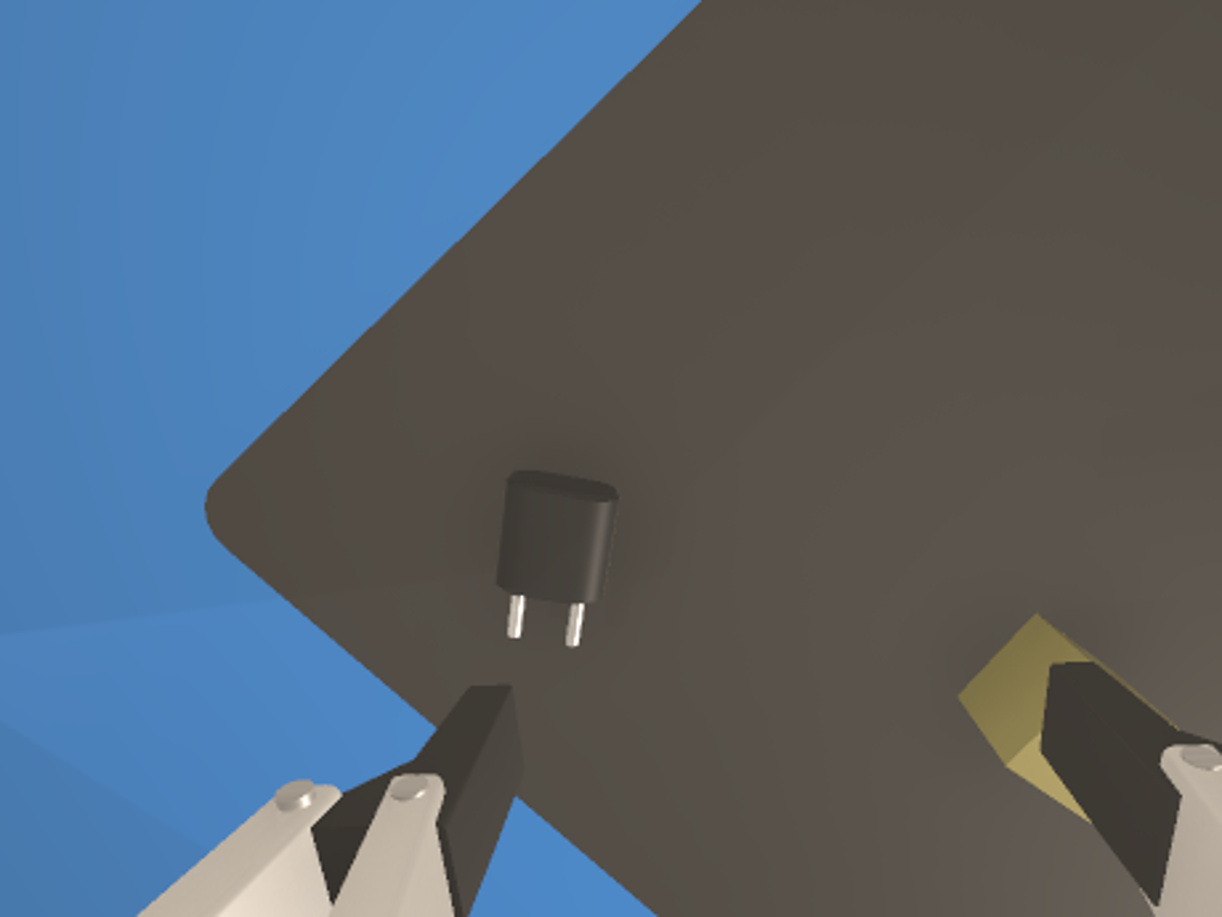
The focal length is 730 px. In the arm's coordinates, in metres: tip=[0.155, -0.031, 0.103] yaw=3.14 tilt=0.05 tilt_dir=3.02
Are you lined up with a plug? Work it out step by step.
Plug: at (553, 543)
Going straight down, the gripper lands at: (727, 514)
Error right in the picture ≈ -0.054 m
Error up in the picture ≈ 0.000 m
Picture right, in the arm's axes = (cos(yaw), sin(yaw)) = (cos(3.14), sin(3.14)) = (-1.000, 0.002)
Picture up, in the arm's axes = (-sin(yaw), cos(yaw)) = (-0.002, -1.000)
Move = error right × picture right + error up × picture up = -0.054 × (-1.000, 0.002) + 0.000 × (-0.002, -1.000) = (0.054, 0.000) m
Goal = tip + move = (0.155, -0.031) + (0.054, 0.000) = (0.209, -0.031) m
Distance to move = √(0.054² + 0.000²) = 0.054 m
Lined up (within 0.02 m)? 0.054 ≥ 0.02, so no
